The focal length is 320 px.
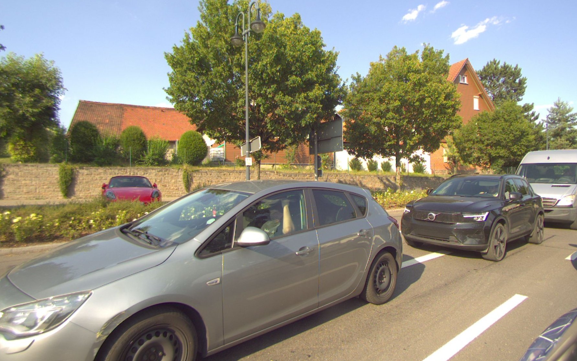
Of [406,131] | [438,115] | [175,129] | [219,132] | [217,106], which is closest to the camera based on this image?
[217,106]

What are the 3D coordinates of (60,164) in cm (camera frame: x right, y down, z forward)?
(-1305, -85, 1847)

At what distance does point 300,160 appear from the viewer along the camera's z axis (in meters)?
28.5

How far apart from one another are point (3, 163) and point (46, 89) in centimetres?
511

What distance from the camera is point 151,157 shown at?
21.4m

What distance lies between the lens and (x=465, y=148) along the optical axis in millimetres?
24941

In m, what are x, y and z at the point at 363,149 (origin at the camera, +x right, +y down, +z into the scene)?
(4.49, -1.77, 19.23)

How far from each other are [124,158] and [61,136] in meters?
3.63

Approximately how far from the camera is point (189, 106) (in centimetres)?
1240

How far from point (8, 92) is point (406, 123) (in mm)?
22158

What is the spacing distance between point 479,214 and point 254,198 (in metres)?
4.82

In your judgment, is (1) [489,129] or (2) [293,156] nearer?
(1) [489,129]

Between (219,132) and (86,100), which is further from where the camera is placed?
(86,100)

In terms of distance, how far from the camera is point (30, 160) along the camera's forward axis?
19240 mm

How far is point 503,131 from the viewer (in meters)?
22.7

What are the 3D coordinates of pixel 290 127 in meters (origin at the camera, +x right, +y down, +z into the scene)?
(0.08, -2.03, 12.71)

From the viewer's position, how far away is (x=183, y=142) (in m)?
22.3

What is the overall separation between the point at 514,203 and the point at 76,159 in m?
22.7

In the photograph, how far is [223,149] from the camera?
26.2 m

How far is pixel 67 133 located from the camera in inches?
806

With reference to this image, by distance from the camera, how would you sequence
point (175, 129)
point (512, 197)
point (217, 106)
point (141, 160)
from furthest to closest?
1. point (175, 129)
2. point (141, 160)
3. point (217, 106)
4. point (512, 197)

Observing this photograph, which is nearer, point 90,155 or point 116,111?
point 90,155

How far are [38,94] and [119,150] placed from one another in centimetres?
509
